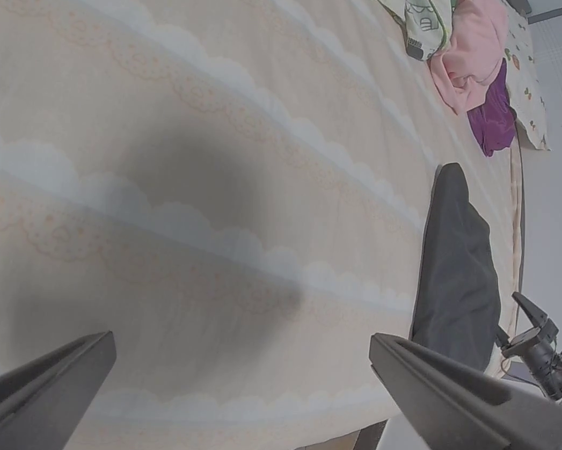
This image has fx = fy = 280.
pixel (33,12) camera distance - 6.2cm
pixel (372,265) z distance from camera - 19.8cm
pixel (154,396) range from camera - 9.9cm
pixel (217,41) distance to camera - 11.7cm
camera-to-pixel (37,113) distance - 7.0cm
